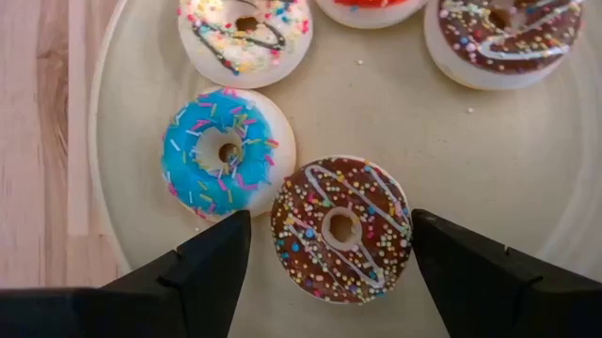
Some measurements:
Prompt: How should the blue donut at x=227, y=152 be displaced, using the camera's left/right, up/down and forward/back directions, so that it sits where the chocolate donut at x=340, y=228 is? Give it in centimetres.
Response: right by 4.0, then down by 2.5, then back by 1.3

Prompt: down or up in the image to bring the gripper closer to the round tan plate at x=527, y=169?
Response: up

Prompt: is the white donut at x=246, y=37 too far away for the fingertips if they can only reach 4 centimetres? Answer yes or no.
Response: Yes.

